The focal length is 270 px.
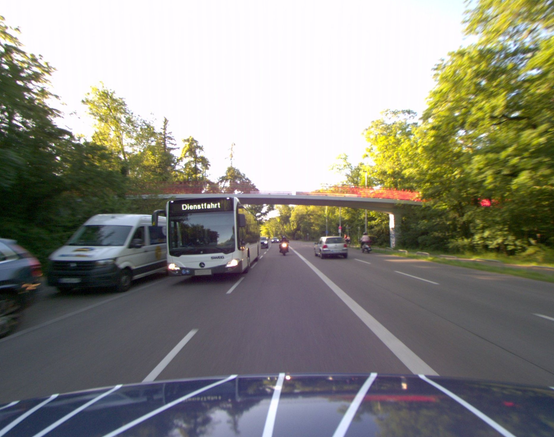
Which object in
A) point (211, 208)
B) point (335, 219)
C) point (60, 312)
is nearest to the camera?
point (60, 312)

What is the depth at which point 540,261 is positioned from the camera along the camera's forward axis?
1341cm

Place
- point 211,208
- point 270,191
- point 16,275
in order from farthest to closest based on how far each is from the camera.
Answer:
1. point 270,191
2. point 211,208
3. point 16,275

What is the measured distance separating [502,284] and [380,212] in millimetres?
29684

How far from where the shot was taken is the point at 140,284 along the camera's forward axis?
409 inches

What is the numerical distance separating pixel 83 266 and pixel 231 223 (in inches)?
171

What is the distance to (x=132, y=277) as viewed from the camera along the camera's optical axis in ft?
29.0

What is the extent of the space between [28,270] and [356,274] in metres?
9.63

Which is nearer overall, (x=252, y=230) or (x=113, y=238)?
(x=113, y=238)

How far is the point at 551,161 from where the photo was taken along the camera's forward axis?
9.47m

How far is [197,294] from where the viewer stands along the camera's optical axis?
8.01 meters

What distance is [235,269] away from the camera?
9037mm

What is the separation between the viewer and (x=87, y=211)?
49.6ft

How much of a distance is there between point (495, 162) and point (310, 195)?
18.8m

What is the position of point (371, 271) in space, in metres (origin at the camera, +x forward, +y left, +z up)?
(11.20, -3.99, -2.25)

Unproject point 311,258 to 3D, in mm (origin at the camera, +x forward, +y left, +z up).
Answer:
(18172, -2329, -2742)

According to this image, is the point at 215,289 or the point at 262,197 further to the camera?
the point at 262,197

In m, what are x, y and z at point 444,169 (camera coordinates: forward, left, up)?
(23.49, -14.46, 4.21)

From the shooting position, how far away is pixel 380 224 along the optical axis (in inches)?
1339

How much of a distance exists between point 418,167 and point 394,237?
947cm

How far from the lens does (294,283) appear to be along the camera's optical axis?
9396 millimetres

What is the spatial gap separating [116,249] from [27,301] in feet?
11.1

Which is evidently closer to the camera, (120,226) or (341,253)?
(120,226)
